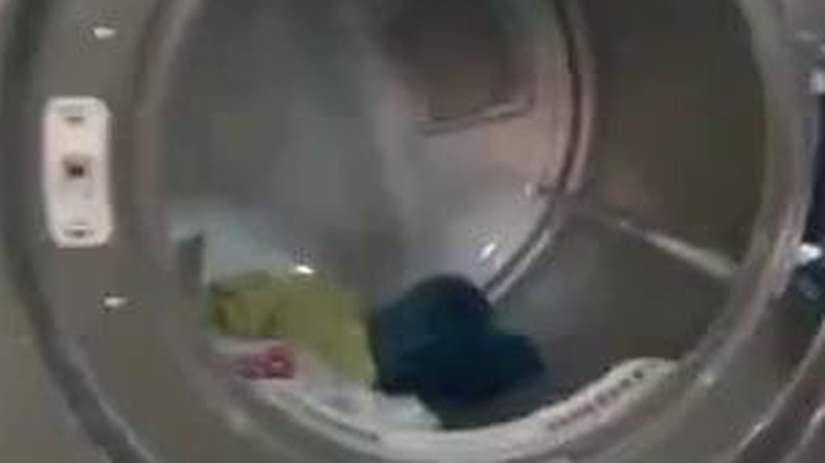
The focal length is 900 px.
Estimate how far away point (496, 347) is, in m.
0.177
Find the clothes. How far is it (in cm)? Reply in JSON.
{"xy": [349, 339], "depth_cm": 18.0}
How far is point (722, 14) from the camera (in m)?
0.107
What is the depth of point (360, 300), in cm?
19.6
